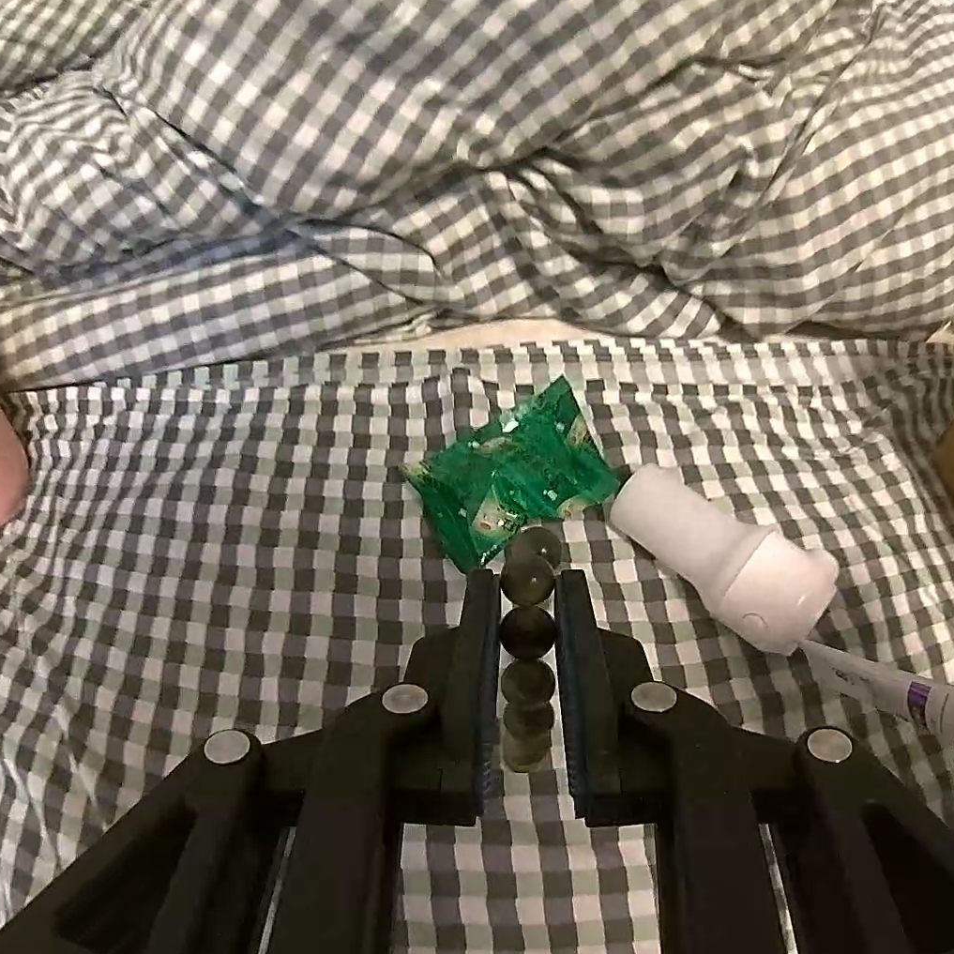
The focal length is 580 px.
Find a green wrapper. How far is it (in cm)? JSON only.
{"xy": [531, 465], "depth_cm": 23.7}
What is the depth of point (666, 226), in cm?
29.0
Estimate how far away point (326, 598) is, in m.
0.219
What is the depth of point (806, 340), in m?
0.330
